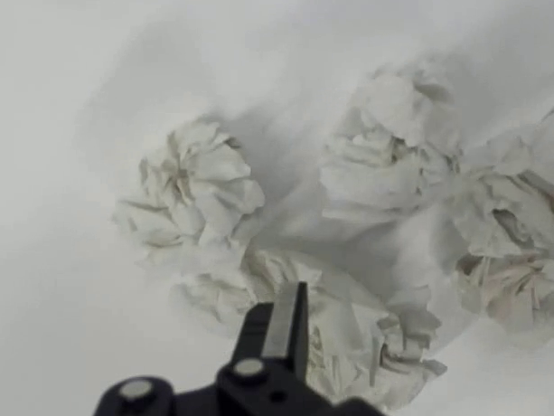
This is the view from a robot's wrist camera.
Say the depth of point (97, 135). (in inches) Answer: 7.9 inches
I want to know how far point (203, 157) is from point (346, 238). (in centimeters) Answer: 7.8 centimeters
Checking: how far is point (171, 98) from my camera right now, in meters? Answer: 0.198 meters
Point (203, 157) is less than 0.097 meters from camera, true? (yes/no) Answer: no
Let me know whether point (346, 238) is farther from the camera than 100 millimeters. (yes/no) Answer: yes
